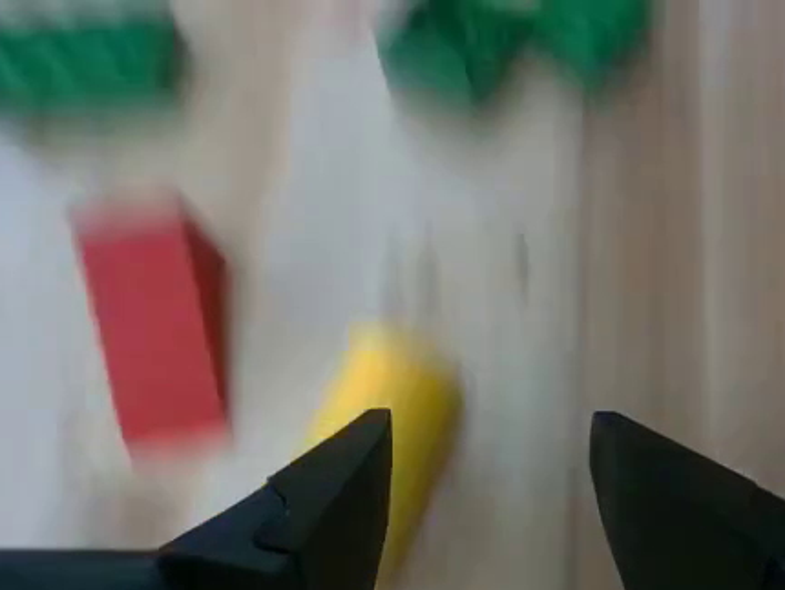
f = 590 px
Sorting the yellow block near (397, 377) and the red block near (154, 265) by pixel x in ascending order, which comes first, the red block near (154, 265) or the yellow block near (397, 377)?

The red block.

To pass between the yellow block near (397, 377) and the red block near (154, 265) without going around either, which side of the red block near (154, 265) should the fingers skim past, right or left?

Right.

